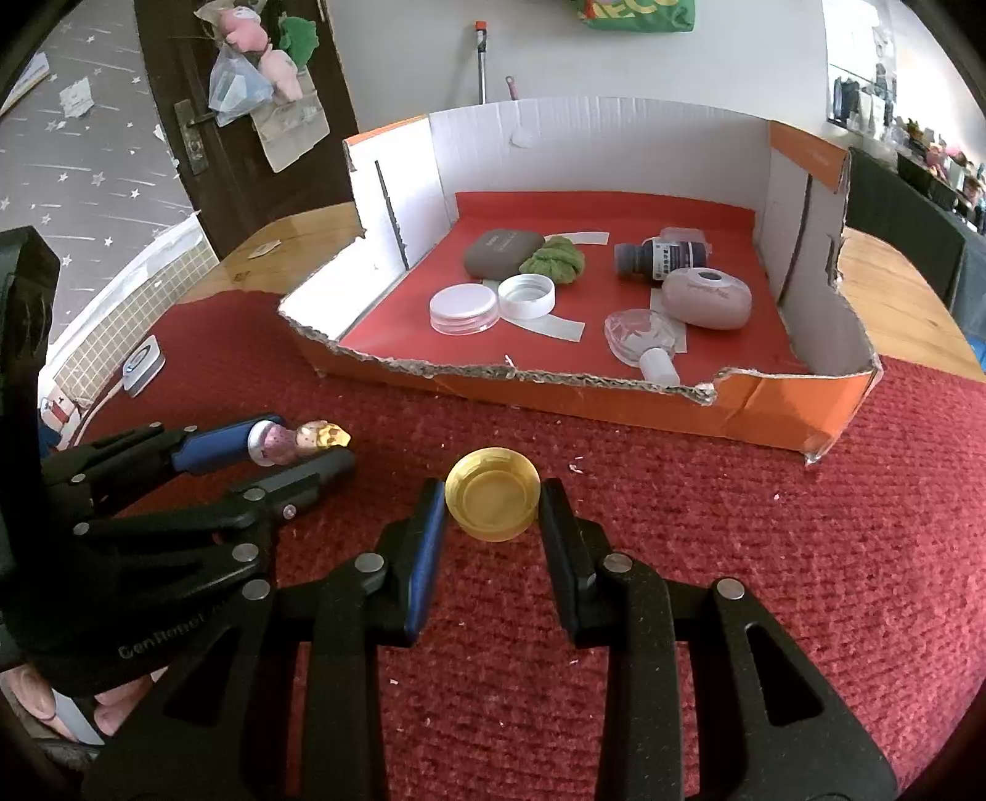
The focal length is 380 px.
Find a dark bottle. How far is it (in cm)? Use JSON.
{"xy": [663, 257], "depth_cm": 20.1}
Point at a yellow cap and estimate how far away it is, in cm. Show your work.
Position in the image: (493, 503)
Opposite edges: (486, 541), (497, 447)
Span in the image = sqrt((497 - 486)^2 + (541 - 447)^2) = 95 px
Physical span: about 3.1 cm
Distance = focal length * physical span / span in the image = 380 * 3.1 / 95 = 12.4 cm
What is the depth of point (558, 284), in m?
0.229
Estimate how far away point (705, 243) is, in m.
0.213
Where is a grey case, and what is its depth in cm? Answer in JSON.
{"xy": [503, 253], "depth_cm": 23.3}
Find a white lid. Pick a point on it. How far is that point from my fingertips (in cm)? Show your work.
Where the fingertips would meet: at (492, 498), depth: about 12.9 cm
White lid: at (464, 309), depth: about 20.2 cm
Forward = object depth - fingertip depth = 20.2 - 12.9 = 7.3 cm
Right of the fingertips: about -1.5 cm
Down from the fingertips: about -8.2 cm
Distance = sqrt(forward^2 + right^2 + down^2) = sqrt(7.3^2 + (-1.5)^2 + (-8.2)^2) = 11.1 cm
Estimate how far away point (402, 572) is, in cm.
7.5
